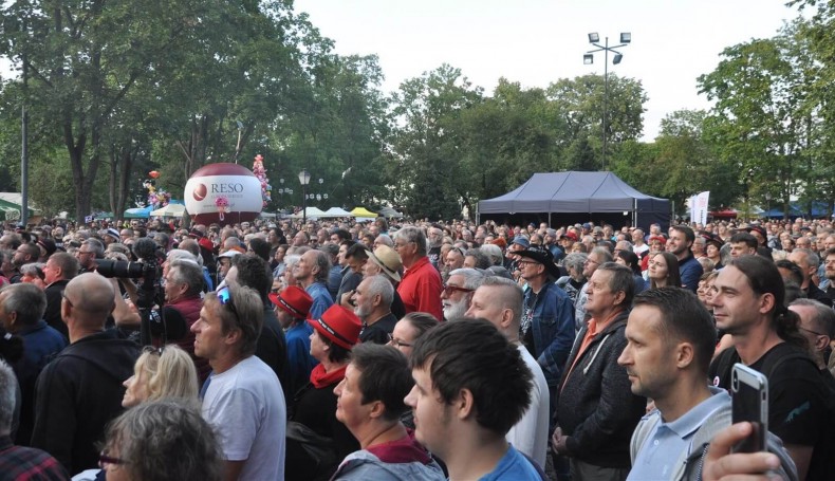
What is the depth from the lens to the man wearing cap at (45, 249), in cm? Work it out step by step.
Opposite edges: (44, 239), (44, 262)
Physical span parallel to the image plane ≈ 29.4 cm
Span in the image = 262 - 239 = 23 px
Focal length ≈ 790 px
Distance = focal length * physical span / span in the image = 790 * 29.4 / 23 = 1009.8 cm
